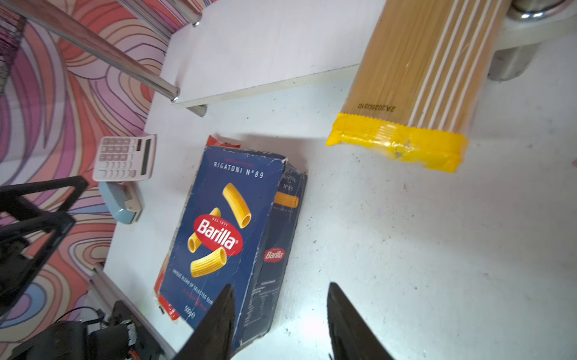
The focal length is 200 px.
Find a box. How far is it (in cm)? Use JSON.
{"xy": [235, 233], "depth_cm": 22.9}
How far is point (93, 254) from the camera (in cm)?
59.0
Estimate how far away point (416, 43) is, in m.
0.143
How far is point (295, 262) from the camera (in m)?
0.254
